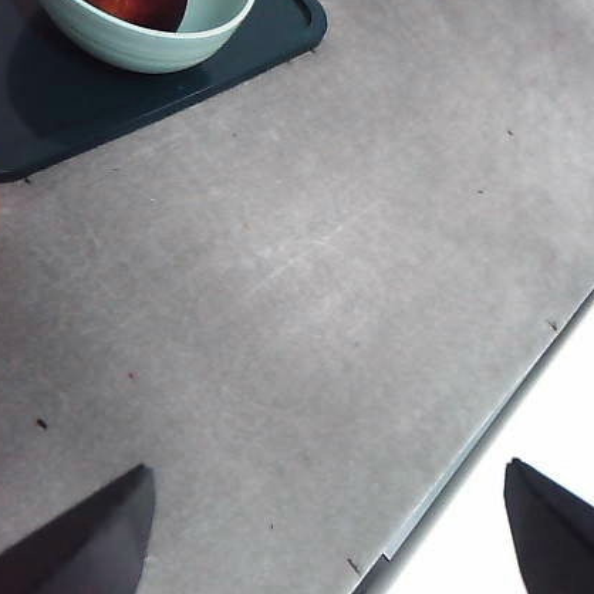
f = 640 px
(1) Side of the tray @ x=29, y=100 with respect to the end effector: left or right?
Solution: Left
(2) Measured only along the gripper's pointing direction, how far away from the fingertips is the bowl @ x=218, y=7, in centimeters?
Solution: 30.8 centimeters
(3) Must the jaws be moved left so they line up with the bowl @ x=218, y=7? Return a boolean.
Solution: True
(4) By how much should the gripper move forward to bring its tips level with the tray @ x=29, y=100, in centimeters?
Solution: 24.6 centimeters
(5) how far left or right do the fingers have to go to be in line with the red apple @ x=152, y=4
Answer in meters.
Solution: Left: 0.094 meters
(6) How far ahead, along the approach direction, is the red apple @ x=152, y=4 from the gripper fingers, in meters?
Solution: 0.269 meters
